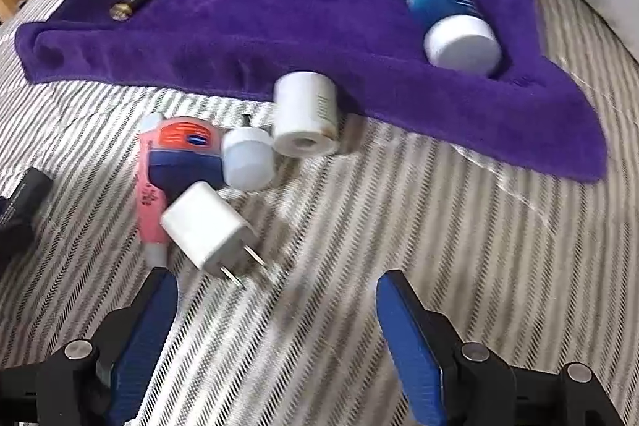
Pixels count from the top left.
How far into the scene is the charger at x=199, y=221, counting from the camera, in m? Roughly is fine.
about 0.15 metres
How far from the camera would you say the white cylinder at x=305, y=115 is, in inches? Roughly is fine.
about 6 inches
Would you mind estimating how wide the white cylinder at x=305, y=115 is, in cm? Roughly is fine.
about 3 centimetres
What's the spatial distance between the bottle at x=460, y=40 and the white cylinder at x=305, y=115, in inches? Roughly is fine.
about 3 inches
